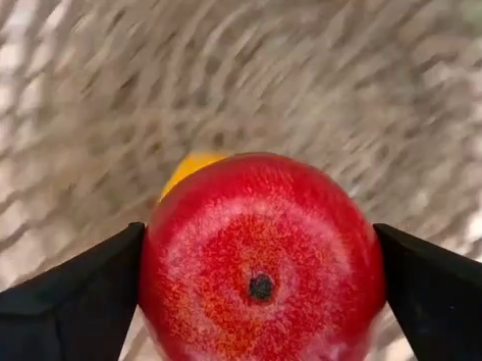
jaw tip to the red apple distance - 2.8 centimeters
